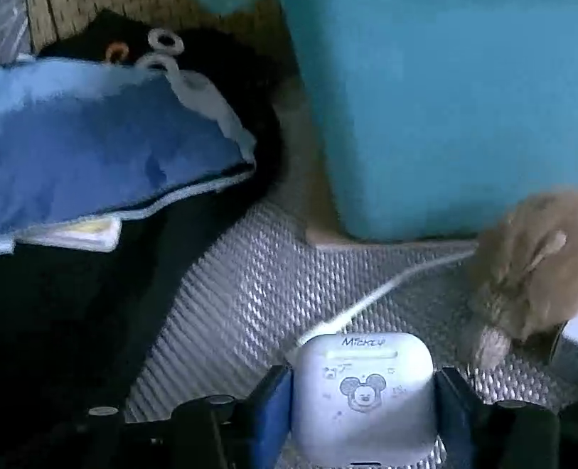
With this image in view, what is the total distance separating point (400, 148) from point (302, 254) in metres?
0.077

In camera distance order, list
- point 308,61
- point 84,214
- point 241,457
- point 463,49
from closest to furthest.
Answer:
point 241,457, point 463,49, point 308,61, point 84,214

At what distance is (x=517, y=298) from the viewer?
16.8 centimetres

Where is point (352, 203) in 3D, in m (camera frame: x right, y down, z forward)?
(0.027, -0.014, 0.231)

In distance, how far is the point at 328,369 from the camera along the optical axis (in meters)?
0.132

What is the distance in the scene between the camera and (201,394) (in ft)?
0.672

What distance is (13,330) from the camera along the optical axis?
204 millimetres

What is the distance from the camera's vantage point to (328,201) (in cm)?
27.5

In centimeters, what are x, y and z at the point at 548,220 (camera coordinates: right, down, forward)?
(8.6, -0.5, 16.3)

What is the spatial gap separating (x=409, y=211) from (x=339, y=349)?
4.18 inches

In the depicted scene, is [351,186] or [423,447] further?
[351,186]

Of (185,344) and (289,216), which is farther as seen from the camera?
(289,216)

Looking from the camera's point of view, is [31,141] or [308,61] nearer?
[308,61]

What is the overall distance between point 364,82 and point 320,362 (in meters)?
0.099

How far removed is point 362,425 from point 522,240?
0.279 ft

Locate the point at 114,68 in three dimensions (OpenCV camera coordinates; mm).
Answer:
(-107, -100, 300)

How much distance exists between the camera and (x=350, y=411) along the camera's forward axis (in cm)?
12.8

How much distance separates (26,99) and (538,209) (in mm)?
261

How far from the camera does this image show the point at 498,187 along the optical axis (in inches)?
8.18

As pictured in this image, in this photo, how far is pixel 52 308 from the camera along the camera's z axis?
21.5 cm

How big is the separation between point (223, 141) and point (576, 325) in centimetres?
18.3

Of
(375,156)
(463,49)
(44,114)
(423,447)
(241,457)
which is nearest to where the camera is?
(241,457)

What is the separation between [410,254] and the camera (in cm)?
23.6
